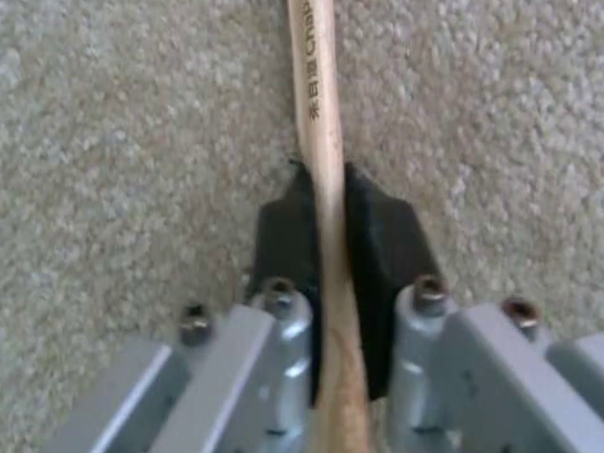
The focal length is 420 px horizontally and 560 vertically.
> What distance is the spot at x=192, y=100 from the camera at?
11.8 cm
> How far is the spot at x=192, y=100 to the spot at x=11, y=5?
5.8 cm
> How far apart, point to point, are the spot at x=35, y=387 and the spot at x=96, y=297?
2.5 cm
